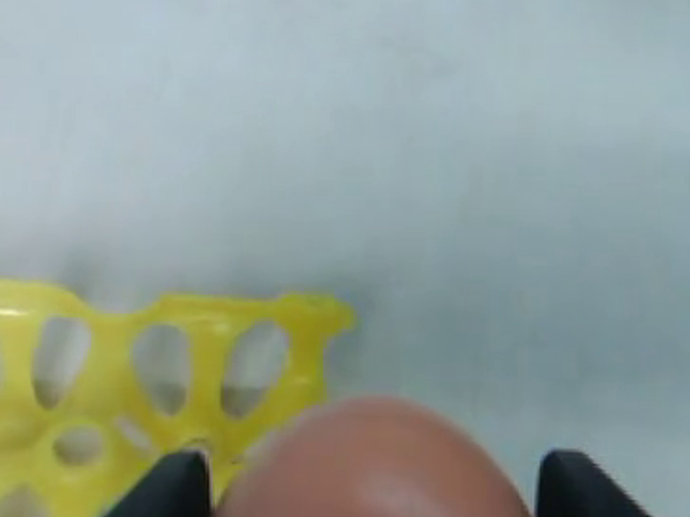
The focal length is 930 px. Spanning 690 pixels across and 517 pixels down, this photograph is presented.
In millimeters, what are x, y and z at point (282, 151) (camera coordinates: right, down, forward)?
(-22, -37, 325)

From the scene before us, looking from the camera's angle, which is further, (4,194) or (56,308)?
(4,194)

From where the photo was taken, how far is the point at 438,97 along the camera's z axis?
35.1cm

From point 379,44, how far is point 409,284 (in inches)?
4.62

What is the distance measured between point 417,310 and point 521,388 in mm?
40

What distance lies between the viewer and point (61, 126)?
321 millimetres

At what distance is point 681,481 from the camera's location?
0.848 ft

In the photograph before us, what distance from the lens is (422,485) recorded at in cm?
10.0

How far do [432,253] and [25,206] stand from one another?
0.129m

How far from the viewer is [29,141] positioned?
31.5cm

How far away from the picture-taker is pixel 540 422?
26.6cm

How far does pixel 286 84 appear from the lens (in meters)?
0.347

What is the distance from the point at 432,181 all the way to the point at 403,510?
0.232 m

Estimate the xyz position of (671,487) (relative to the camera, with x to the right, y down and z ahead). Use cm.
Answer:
(9.0, 6.3, 25.7)

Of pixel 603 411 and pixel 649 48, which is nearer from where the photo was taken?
pixel 603 411

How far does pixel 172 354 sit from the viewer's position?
9.90 inches

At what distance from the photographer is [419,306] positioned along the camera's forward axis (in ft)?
0.945

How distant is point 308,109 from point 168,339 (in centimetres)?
11.6

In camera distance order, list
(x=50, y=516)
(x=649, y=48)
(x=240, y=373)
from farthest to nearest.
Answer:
(x=649, y=48)
(x=240, y=373)
(x=50, y=516)

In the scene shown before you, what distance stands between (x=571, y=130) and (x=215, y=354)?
170mm

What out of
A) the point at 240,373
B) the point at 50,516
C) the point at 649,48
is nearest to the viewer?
the point at 50,516

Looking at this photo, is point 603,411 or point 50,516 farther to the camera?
point 603,411

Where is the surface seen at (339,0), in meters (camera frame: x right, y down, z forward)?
(-0.002, -0.104, 0.381)
